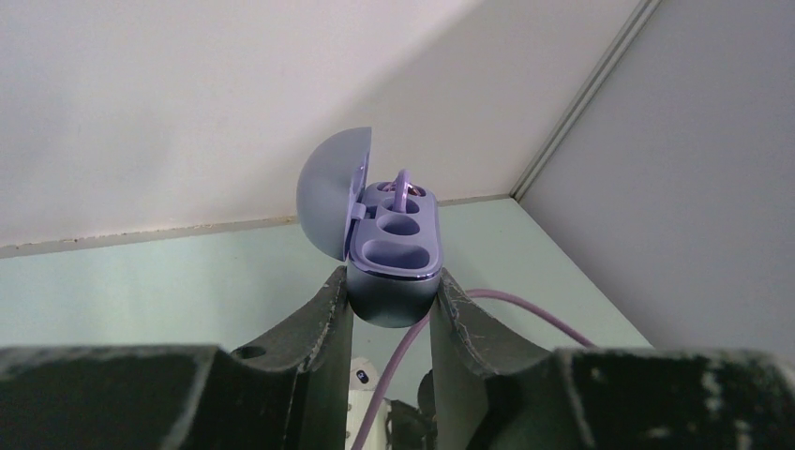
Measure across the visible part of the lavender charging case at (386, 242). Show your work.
True span ≈ 6.5 cm
Edges: (323, 142), (429, 308)
Span in the image = √((429 − 323)² + (308 − 142)²) = 197 px
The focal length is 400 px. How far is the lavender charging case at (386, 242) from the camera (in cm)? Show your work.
Distance from the camera = focal length × true span / span in the image = 400 × 6.5 / 197 = 13.2 cm
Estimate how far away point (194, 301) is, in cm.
53.7
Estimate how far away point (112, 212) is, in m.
0.549
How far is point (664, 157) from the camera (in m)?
0.818
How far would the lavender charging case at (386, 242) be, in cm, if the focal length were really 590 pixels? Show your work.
Distance from the camera = focal length × true span / span in the image = 590 × 6.5 / 197 = 19.5 cm
